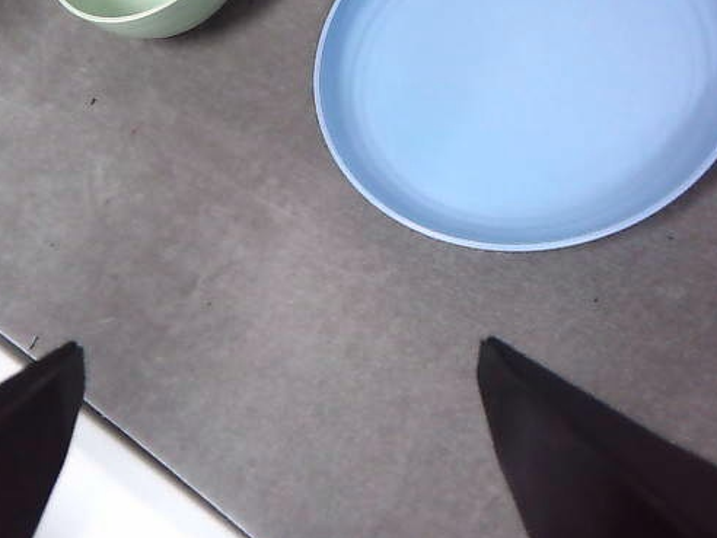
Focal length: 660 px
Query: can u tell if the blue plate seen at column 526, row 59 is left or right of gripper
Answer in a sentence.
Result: Relative to my fingers, the blue plate seen at column 526, row 59 is on my right.
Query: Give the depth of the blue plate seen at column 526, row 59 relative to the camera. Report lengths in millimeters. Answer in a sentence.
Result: The depth of the blue plate seen at column 526, row 59 is 340 mm.
